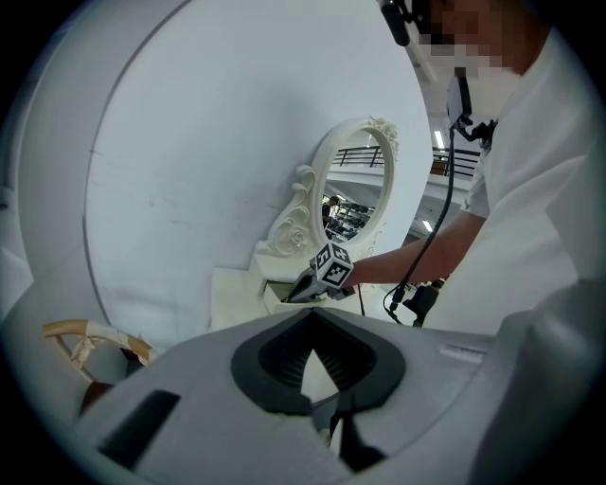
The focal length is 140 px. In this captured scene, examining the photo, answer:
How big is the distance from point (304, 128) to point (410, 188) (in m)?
0.967

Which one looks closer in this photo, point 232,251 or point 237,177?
point 237,177

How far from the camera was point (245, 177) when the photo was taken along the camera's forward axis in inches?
16.59

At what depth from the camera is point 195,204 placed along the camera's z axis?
371mm

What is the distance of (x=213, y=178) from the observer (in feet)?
1.222

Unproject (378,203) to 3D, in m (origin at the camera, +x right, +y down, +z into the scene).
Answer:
(0.452, -0.237, 0.814)

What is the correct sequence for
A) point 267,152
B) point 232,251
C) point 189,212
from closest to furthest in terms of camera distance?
point 189,212 < point 267,152 < point 232,251

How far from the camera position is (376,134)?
57.2 cm

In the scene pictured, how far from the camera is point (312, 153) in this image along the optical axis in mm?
498

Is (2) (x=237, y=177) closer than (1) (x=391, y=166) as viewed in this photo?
Yes

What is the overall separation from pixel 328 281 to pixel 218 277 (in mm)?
371

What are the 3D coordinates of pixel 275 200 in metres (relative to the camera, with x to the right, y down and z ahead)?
(-0.109, -0.149, 0.498)

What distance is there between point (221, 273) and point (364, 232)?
767 millimetres

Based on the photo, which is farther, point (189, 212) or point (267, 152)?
point (267, 152)

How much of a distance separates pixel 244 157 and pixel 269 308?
0.472 meters

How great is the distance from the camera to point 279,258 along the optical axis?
0.539 m

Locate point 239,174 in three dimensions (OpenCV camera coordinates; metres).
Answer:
(-0.211, -0.213, 0.408)

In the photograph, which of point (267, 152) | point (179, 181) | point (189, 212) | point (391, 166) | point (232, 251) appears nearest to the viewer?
point (179, 181)

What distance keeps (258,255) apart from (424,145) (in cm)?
152.8

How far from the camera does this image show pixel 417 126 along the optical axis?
72.4cm

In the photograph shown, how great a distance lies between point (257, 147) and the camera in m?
0.400

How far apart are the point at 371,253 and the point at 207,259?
92.8 centimetres

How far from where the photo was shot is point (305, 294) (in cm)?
36.7
